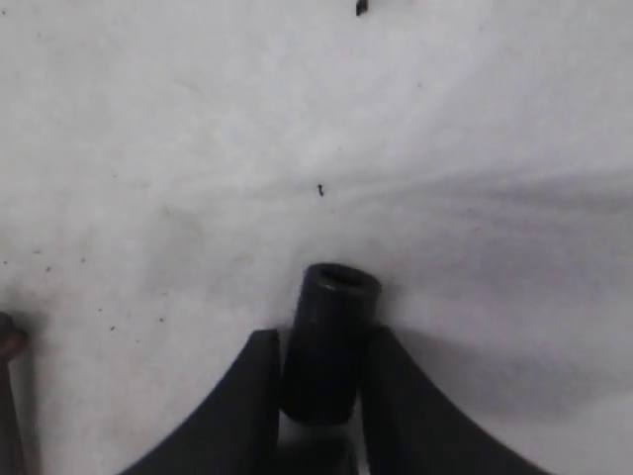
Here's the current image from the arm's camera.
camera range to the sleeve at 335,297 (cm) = 10.4
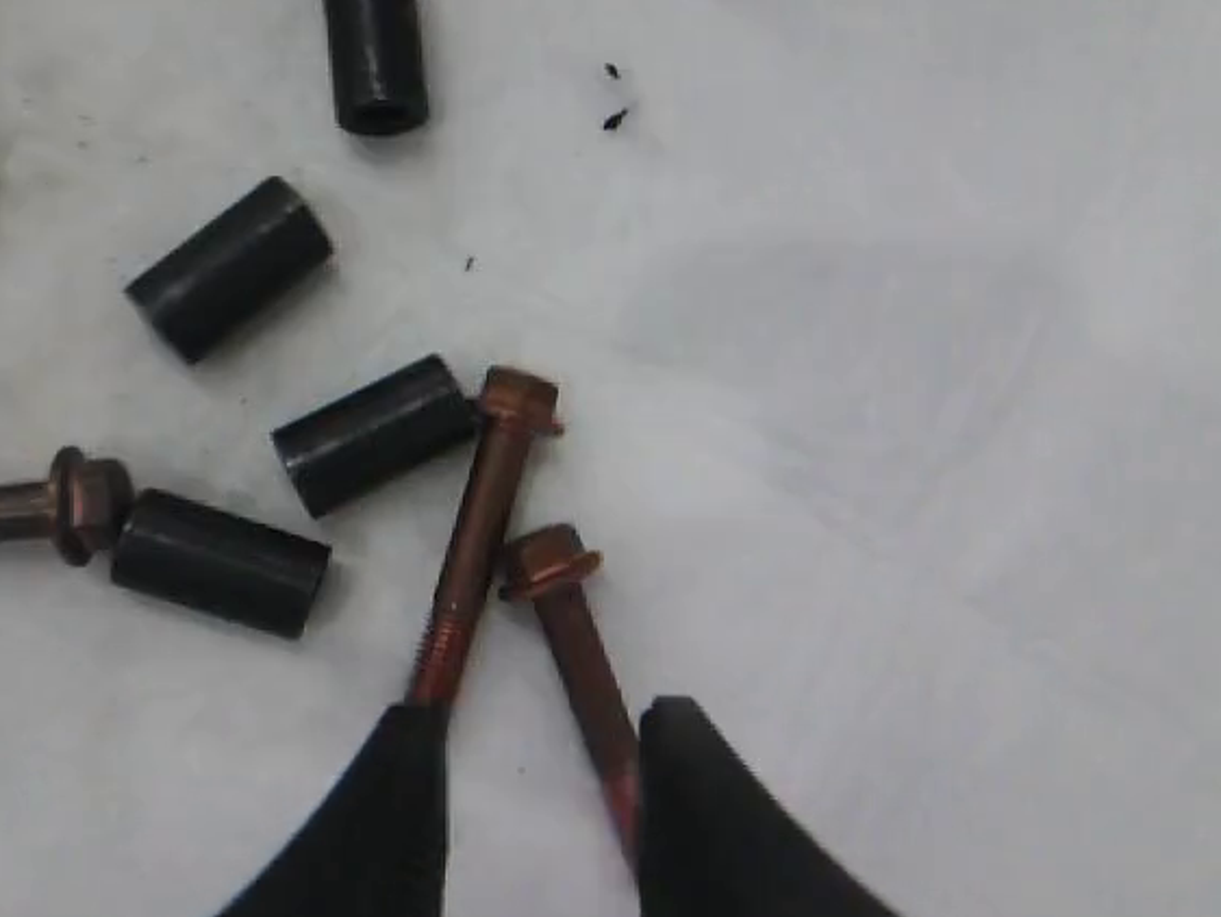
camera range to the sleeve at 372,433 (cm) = 19.0
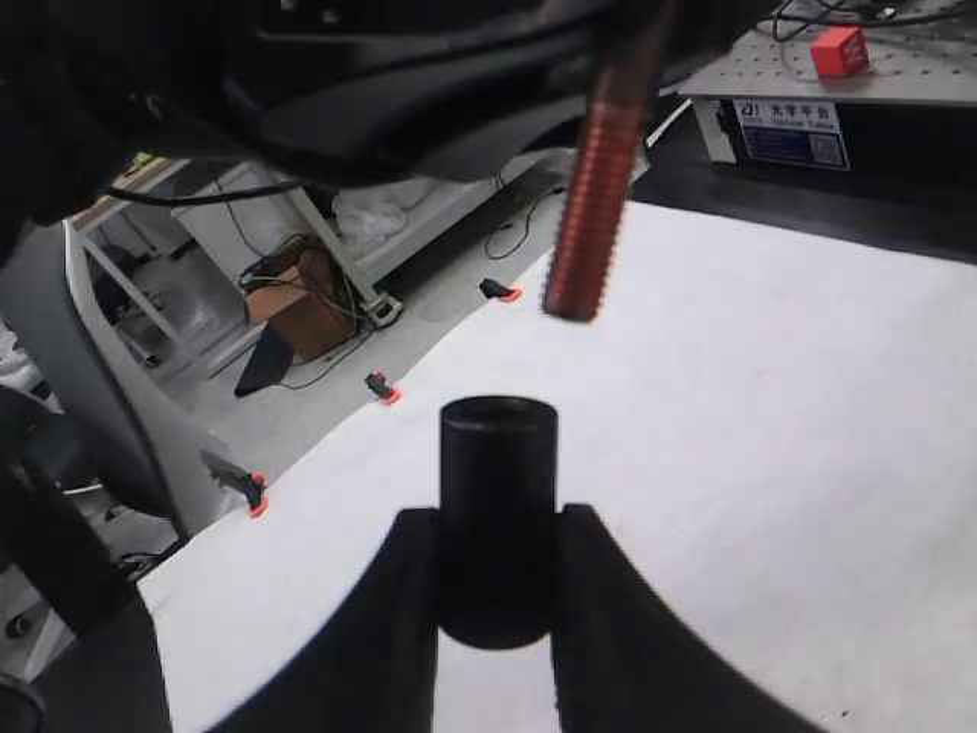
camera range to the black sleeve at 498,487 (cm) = 10.7
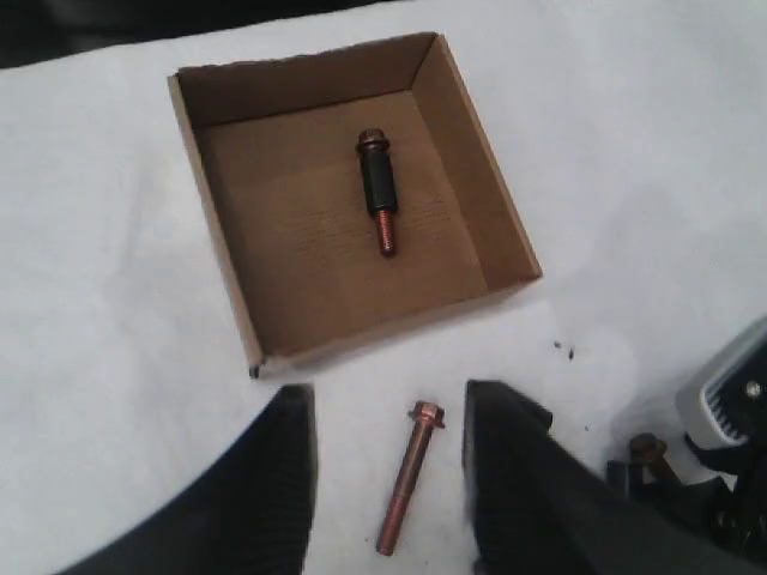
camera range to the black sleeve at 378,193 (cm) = 33.4
